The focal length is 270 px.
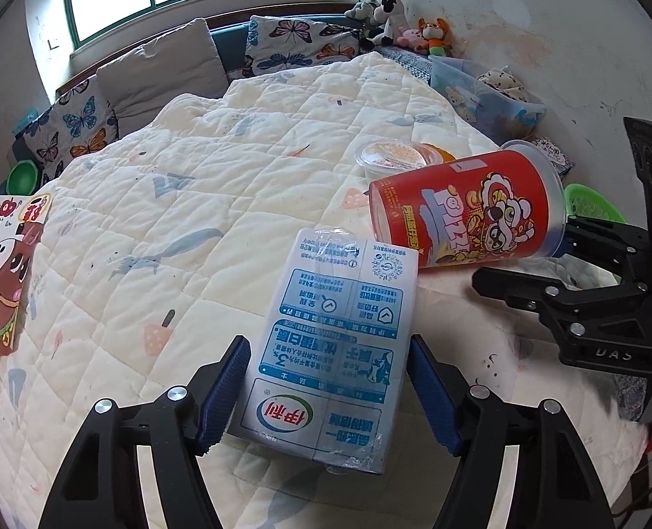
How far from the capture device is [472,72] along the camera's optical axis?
0.833 meters

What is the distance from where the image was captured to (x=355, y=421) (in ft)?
0.297

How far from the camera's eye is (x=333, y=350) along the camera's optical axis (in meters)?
0.106

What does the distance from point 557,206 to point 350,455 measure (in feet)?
0.572

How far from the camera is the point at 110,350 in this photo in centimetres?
14.1

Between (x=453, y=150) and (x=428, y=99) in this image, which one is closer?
(x=453, y=150)

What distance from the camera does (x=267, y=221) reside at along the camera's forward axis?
7.81 inches

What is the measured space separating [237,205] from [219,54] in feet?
4.388

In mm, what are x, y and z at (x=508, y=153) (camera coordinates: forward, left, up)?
(135, -115, 71)

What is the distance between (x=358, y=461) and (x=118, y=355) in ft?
0.541

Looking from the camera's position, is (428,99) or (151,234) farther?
(428,99)

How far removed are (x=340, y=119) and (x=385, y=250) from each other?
229 mm

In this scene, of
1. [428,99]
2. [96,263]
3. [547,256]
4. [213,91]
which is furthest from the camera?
[213,91]

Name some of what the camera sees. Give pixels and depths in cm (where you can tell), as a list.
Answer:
- red cartoon-printed cup (469,207): 12.8 cm
- cartoon paper bag (5,269)
- blue-and-white milk carton (333,345): 10.8 cm
- clear-lidded orange food tub (393,156)

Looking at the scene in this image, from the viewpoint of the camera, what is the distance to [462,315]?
157 millimetres

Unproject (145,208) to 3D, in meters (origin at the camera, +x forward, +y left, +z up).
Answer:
(0.212, 0.169, 0.054)

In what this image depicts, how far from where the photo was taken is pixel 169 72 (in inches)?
33.91

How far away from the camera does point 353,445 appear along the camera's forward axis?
85mm
